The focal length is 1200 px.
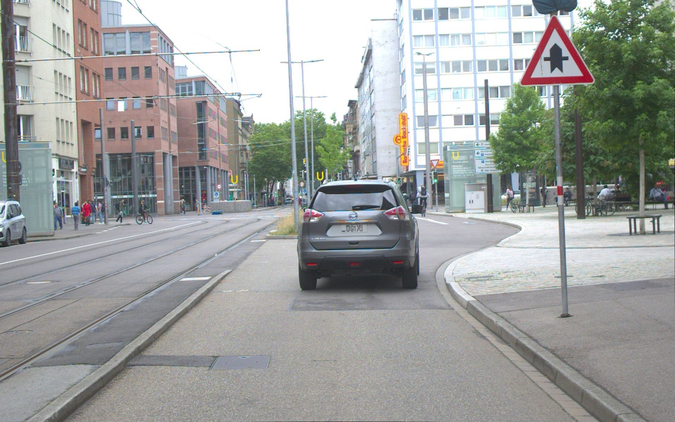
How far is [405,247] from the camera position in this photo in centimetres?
1733

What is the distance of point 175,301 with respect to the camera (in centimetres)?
1660

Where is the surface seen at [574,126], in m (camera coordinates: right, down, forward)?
(10.32, -3.45, 52.06)

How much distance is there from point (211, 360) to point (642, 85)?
75.7 ft

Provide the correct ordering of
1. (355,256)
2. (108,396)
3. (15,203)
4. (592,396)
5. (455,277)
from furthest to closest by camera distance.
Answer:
(15,203) → (455,277) → (355,256) → (108,396) → (592,396)

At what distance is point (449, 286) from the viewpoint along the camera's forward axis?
19.4m

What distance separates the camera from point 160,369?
34.5ft

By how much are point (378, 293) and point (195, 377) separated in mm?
8019

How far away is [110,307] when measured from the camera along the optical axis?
53.2 ft

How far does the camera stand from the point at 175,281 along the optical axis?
68.0ft

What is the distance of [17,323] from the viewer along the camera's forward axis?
14.5 meters

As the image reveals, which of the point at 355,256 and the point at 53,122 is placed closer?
the point at 355,256

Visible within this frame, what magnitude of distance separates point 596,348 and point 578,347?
0.22 metres

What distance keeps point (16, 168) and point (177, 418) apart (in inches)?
1962

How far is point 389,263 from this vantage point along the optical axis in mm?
17338

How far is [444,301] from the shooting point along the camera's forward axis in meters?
16.7

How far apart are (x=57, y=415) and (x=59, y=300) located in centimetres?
1008

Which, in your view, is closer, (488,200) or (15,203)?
(15,203)

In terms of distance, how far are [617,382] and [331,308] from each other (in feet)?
24.2

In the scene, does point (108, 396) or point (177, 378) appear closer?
point (108, 396)

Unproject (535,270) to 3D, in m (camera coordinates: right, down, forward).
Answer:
(3.49, 1.10, 20.92)

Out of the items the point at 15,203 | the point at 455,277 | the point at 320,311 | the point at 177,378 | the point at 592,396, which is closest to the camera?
the point at 592,396

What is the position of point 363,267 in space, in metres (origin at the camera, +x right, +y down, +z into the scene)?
(0.41, 0.86, 17.31)
